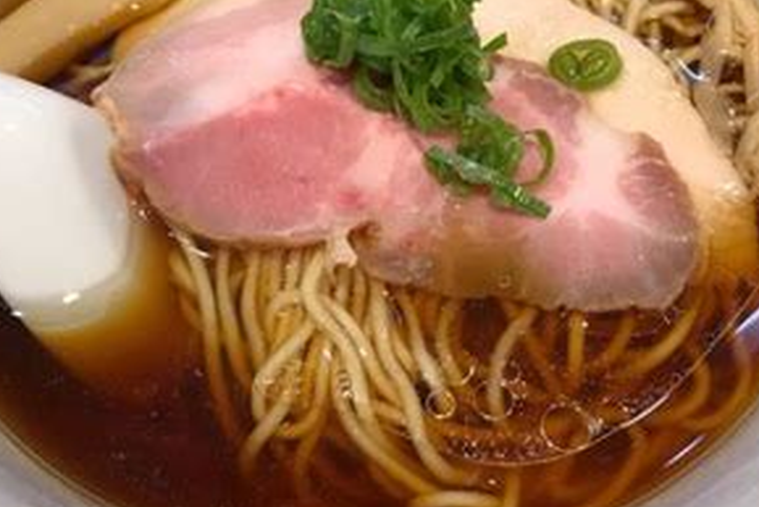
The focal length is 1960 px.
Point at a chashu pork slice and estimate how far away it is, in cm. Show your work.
Position in the image: (371, 174)
Opposite edges: (103, 85), (697, 258)
Size in the image = sqrt((697 - 103)^2 + (258 - 85)^2) = 619 px
True size ≈ 10.1 cm
Distance from the camera = focal length * true size / size in the image = 1960 * 10.1 / 619 = 32.0 cm
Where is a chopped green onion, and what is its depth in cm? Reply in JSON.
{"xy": [424, 69], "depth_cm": 31.3}
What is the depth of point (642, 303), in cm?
31.9
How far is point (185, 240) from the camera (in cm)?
33.2
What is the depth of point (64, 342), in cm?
32.2
